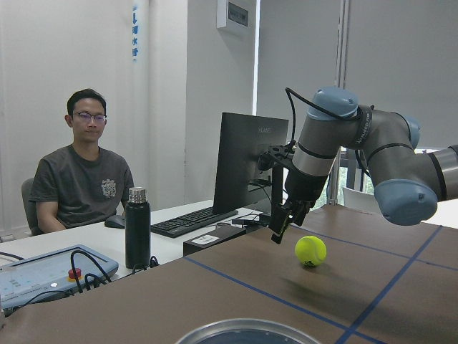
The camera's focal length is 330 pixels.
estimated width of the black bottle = 7 centimetres
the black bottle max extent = 23 centimetres
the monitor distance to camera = 111 centimetres
